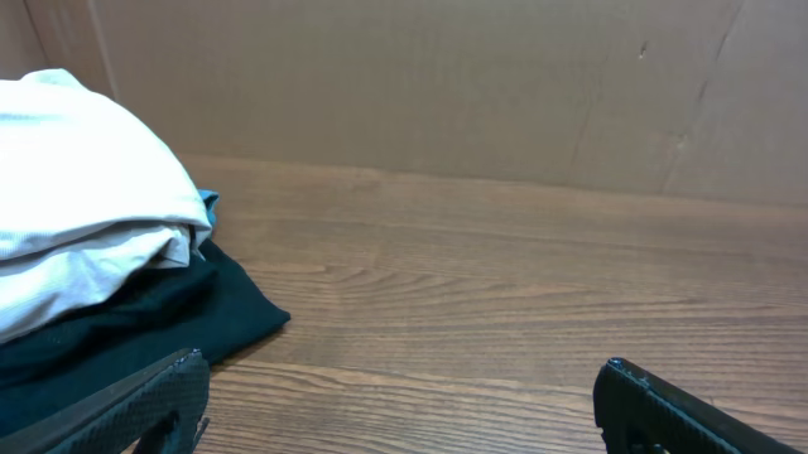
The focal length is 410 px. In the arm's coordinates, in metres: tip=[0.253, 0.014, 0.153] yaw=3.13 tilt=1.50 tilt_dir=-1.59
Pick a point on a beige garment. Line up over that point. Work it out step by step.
Beige garment: at (76, 216)
Spot straight below the gripper: below the image
Gap right in the image ≈ -0.184 m
Gap up in the image ≈ 0.137 m
Image right, in the arm's axes = (cos(yaw), sin(yaw)) = (cos(3.13), sin(3.13)) = (-1.000, 0.012)
Image up, in the arm's axes = (-sin(yaw), cos(yaw)) = (-0.012, -1.000)
Move = gap right · image right + gap up · image up = -0.184 · (-1.000, 0.012) + 0.137 · (-0.012, -1.000) = (0.182, -0.139) m
New position = tip + move = (0.253, 0.014) + (0.182, -0.139) = (0.435, -0.125) m
Distance to move = √(0.182² + (-0.139)²) = 0.229 m
Lined up before the move (within 0.02 m)? 0.229 ≥ 0.02, so no
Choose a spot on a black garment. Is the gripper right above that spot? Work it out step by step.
Black garment: at (150, 320)
Spot straight below the gripper: below the image
Gap right in the image ≈ -0.155 m
Gap up in the image ≈ 0.131 m
Image right, in the arm's axes = (cos(yaw), sin(yaw)) = (cos(3.13), sin(3.13)) = (-1.000, 0.012)
Image up, in the arm's axes = (-sin(yaw), cos(yaw)) = (-0.012, -1.000)
Move = gap right · image right + gap up · image up = -0.155 · (-1.000, 0.012) + 0.131 · (-0.012, -1.000) = (0.153, -0.133) m
New position = tip + move = (0.253, 0.014) + (0.153, -0.133) = (0.406, -0.119) m
Distance to move = √(0.153² + (-0.133)²) = 0.203 m
Lined up (within 0.02 m)? 0.203 ≥ 0.02, so no
